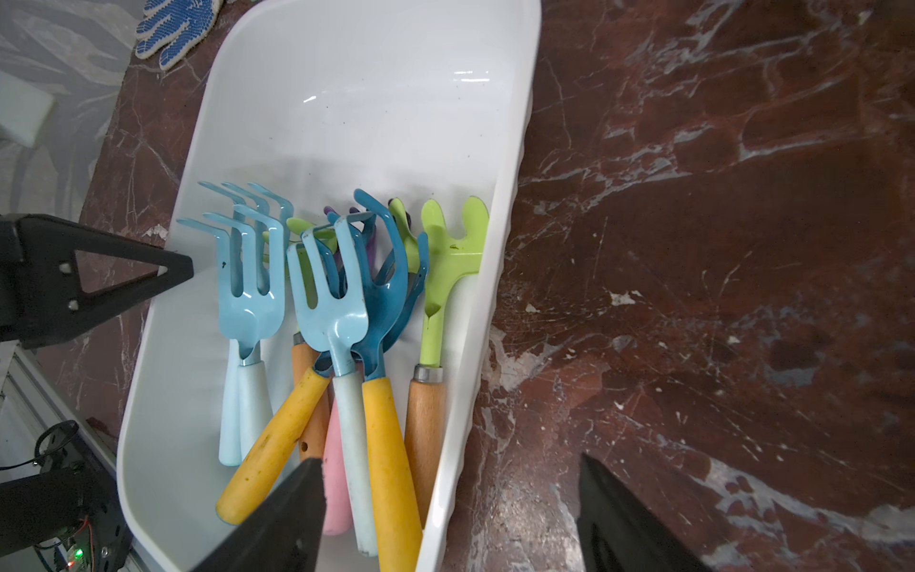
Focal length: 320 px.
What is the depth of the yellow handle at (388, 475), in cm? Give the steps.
Physical size ≈ 2.1 cm
Opposite edges: (370, 478), (410, 473)
Size in the image = √((410 − 370)² + (478 − 473)²) = 40 px
Distance = focal length × physical size ÷ size in the image = 320 × 2.1 ÷ 40 = 16.8 cm
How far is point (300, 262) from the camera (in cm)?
21.6
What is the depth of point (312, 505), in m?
0.09
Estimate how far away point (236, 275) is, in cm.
24.1
